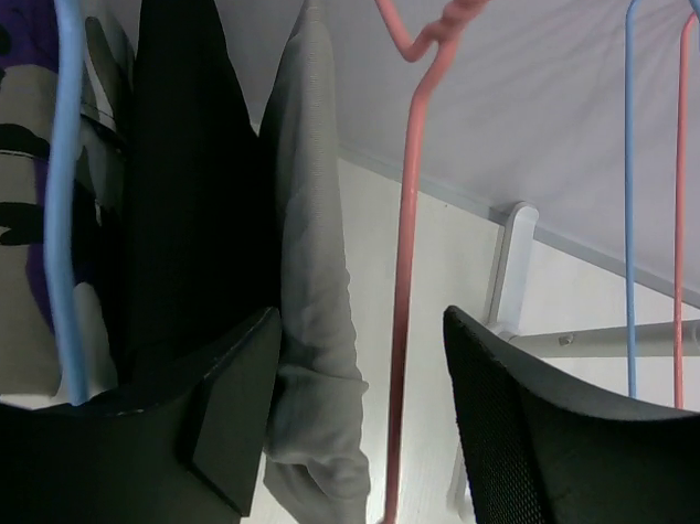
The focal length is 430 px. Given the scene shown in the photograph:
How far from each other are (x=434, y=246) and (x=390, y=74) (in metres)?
0.209

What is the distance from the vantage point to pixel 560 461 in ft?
0.197

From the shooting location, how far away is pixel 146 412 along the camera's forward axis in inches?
2.50

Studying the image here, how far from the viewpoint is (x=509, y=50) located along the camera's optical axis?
33.8cm

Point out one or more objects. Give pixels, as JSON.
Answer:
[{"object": "pink hanger", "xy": [403, 306]}]

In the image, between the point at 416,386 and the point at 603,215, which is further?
the point at 603,215

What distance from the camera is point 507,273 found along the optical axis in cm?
51.7

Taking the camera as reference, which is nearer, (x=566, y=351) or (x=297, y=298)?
(x=297, y=298)

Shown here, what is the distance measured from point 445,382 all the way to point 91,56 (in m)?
0.432

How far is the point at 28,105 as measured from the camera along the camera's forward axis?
0.191 metres

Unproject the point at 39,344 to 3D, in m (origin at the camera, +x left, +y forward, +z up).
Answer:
(0.117, 0.162, -0.031)

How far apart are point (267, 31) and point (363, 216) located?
216 millimetres

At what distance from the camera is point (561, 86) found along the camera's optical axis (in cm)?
35.8

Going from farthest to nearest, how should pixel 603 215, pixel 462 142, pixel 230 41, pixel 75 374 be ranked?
1. pixel 603 215
2. pixel 462 142
3. pixel 230 41
4. pixel 75 374

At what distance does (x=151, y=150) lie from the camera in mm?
234

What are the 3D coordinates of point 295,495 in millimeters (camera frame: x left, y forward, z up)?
(27, 214, -117)

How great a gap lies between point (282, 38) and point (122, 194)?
0.225 meters

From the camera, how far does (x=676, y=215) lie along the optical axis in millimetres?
474
